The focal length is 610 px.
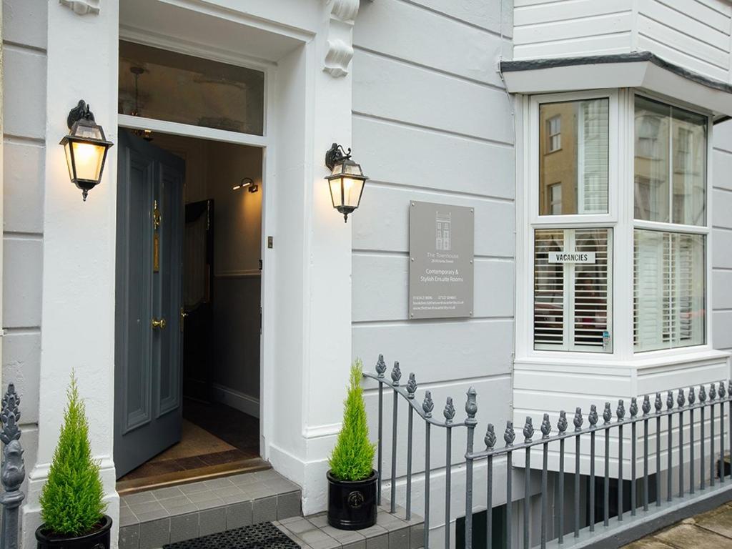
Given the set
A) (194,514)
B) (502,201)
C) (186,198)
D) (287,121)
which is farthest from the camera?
(186,198)

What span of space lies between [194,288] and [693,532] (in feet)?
17.5

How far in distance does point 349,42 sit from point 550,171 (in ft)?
6.62

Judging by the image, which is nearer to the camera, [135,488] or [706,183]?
[135,488]

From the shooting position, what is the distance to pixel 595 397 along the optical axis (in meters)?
4.71

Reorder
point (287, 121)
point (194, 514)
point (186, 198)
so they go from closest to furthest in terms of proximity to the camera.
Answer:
1. point (194, 514)
2. point (287, 121)
3. point (186, 198)

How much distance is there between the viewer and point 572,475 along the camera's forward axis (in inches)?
198

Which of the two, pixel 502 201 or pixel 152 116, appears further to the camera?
pixel 502 201

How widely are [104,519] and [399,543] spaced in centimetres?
161

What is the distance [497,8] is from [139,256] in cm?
340

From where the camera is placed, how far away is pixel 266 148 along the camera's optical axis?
4250 mm

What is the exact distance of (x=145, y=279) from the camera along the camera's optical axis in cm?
422

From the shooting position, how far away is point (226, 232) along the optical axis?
21.7ft

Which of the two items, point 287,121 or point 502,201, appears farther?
point 502,201

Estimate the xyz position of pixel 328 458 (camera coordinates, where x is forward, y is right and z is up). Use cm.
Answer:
(381, -23, -115)

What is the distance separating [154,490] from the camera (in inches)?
146

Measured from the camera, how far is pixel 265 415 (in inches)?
167

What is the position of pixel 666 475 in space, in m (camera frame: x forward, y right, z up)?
(5.75, 2.83, -1.89)

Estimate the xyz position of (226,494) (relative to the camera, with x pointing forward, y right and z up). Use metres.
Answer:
(3.68, -0.84, -1.33)

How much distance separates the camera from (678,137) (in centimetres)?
535

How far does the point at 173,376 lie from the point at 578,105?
3.87 m

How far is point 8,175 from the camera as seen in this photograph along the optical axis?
3.00 meters

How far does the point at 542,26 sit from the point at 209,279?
13.9 feet
